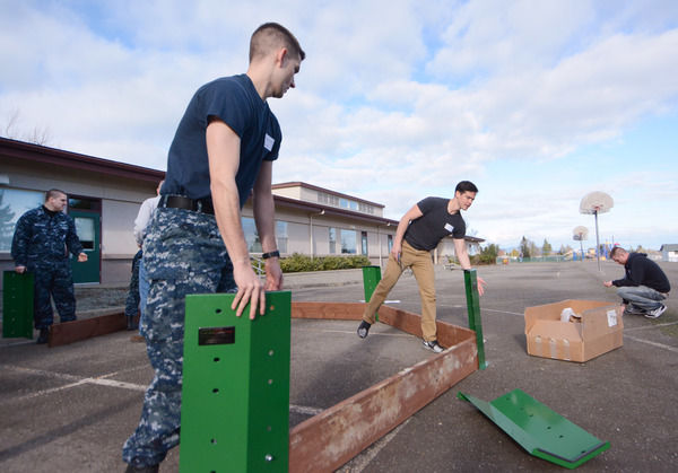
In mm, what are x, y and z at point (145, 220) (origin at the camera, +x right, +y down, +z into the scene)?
(-2286, -187, 4289)

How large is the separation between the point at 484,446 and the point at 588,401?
3.80ft

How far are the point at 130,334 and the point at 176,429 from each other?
4.71 meters

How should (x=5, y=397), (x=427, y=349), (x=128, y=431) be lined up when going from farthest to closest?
(x=427, y=349) → (x=5, y=397) → (x=128, y=431)

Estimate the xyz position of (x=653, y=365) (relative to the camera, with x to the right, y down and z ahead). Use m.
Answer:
(3.00, 1.23, 3.47)

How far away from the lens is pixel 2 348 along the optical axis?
4.54m

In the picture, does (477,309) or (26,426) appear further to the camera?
(477,309)

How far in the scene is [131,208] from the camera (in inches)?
512

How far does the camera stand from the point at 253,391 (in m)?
1.34

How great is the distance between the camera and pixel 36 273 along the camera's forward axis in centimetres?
477

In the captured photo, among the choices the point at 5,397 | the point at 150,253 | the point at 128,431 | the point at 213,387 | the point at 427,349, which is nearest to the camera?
the point at 213,387

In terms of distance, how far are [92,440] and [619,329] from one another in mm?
5014

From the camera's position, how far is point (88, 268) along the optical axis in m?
11.7

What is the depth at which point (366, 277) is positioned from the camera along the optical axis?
20.0 ft

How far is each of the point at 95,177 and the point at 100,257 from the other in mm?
2660

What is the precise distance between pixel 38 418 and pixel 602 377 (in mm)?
4436

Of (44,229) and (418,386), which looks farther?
(44,229)

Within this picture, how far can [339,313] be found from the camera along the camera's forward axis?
666cm

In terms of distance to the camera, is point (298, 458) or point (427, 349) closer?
point (298, 458)

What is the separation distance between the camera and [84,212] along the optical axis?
1172 centimetres

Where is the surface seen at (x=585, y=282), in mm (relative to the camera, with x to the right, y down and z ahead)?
(9017, 1692, 13281)

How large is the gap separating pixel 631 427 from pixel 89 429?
11.2ft

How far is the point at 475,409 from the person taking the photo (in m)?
2.56
